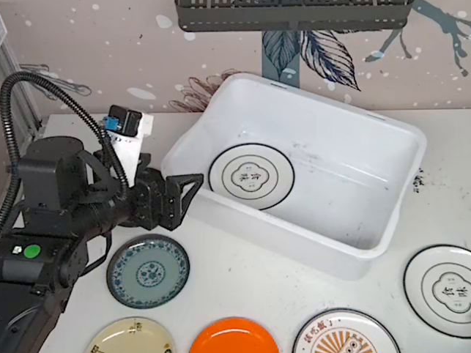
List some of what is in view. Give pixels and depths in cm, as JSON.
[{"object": "green blue floral plate", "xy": [147, 271], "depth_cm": 98.5}, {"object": "white plastic bin", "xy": [327, 184], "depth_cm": 111.6}]
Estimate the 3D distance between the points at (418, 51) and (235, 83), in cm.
40.4
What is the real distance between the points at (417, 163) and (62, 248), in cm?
65.9
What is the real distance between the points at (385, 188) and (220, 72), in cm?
44.1
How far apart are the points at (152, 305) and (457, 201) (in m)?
0.638
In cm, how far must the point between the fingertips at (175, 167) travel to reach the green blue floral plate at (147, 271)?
32.6
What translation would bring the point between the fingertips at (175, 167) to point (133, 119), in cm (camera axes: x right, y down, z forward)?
-3.0, -5.7, -11.7
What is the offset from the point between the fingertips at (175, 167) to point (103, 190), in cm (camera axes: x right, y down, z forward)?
-6.6, 2.6, -11.5
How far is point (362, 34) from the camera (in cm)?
112.1
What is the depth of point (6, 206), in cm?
55.0
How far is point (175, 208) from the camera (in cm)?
64.8
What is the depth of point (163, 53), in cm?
114.8
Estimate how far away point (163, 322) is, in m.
0.921
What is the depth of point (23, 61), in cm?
115.7
